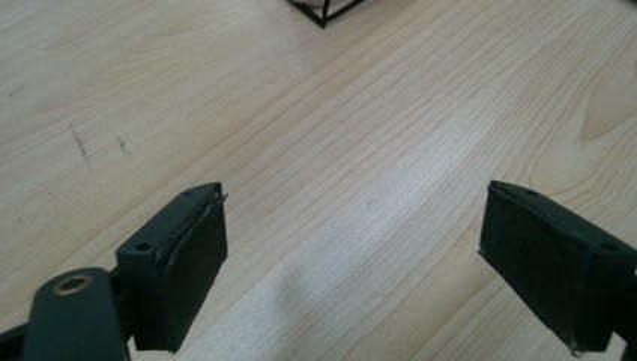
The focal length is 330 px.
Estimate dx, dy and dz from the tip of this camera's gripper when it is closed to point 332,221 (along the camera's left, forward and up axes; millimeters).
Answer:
(3, 44, -12)

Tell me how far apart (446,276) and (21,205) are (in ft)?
0.736

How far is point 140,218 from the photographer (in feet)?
0.551

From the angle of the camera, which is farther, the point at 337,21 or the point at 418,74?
the point at 337,21

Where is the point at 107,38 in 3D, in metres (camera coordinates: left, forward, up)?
(0.152, 0.232, 0.102)

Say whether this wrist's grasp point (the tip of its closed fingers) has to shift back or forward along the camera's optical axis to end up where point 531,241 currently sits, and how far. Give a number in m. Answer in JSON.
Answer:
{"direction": "back", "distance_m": 0.035}

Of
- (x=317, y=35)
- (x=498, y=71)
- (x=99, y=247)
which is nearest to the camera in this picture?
(x=99, y=247)

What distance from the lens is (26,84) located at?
0.719ft

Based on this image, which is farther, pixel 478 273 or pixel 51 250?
pixel 51 250

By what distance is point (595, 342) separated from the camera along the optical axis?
2.65 inches

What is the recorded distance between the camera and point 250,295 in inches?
5.76

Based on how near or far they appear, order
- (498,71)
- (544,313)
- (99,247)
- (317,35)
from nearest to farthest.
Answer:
(544,313)
(99,247)
(498,71)
(317,35)

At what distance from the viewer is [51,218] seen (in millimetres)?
173

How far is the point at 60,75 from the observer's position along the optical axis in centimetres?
22.0

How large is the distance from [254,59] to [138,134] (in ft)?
0.276

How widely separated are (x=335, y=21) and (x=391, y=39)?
1.58 inches

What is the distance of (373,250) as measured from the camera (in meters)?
0.150

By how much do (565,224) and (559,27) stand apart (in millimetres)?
185

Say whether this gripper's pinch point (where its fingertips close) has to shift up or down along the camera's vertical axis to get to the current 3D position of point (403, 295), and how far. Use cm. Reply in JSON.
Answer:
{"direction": "down", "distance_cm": 4.2}

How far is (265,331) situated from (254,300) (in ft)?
0.046

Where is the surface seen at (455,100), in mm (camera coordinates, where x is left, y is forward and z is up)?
(-76, 180, 45)

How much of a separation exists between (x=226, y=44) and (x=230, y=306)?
0.165 m

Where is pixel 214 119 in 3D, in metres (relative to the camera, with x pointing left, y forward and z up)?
(0.061, 0.191, 0.036)

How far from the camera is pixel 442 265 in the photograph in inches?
5.65

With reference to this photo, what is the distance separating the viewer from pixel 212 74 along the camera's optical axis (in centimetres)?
20.7

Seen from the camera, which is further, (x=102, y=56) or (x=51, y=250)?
(x=102, y=56)

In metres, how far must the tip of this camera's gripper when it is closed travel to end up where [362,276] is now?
0.048
